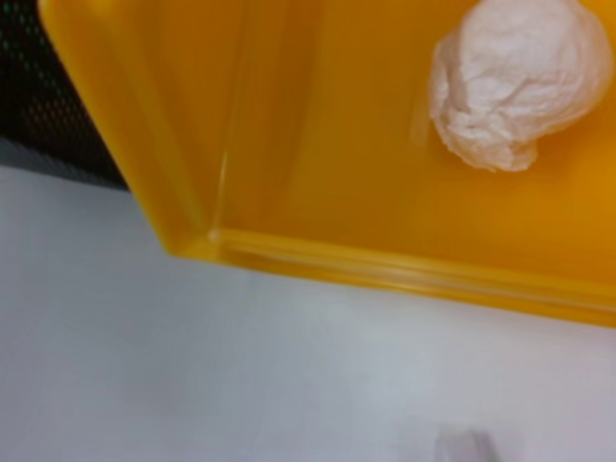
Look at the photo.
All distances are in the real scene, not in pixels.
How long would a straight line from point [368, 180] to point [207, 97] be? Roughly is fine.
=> 78 millimetres
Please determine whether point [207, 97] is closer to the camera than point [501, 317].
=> yes
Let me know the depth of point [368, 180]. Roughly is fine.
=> 199 millimetres
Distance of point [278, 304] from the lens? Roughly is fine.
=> 205 millimetres
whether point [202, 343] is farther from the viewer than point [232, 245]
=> yes
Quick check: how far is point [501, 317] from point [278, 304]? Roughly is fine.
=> 75 millimetres
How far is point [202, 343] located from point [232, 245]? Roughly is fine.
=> 73 millimetres
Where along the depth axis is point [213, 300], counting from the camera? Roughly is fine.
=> 210 millimetres
